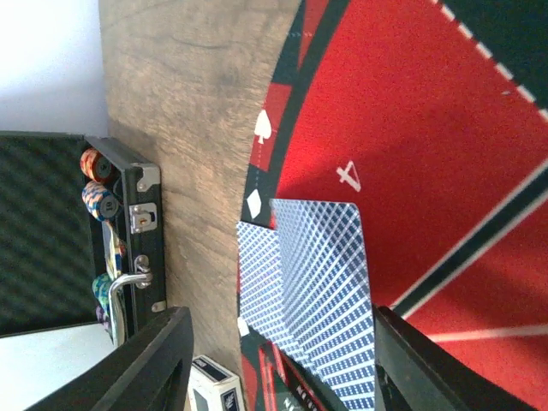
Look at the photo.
> Guess how far the surface at (124, 113) is from the lens. In cm, please.
38.4 cm.
> How far does the surface at (188, 194) lie from the point of view of this shot in cm?
26.1 cm.
> Looking at this photo, would you say the surface at (120, 255) is nearer to the camera than the surface at (354, 305)?
Nope.
> How far off is the surface at (145, 393) from whoever took this picture in cm?
7.0 cm.
> Answer this for the image: the surface at (62, 371) closer to the camera than the surface at (259, 205)?
Nope.
> Roughly how far is the surface at (120, 255) from the surface at (124, 113) in the actual scene in cm?
17.5 cm.
> What is the direct line distance between the surface at (259, 205) and the surface at (145, 393) in cm?
11.7 cm.
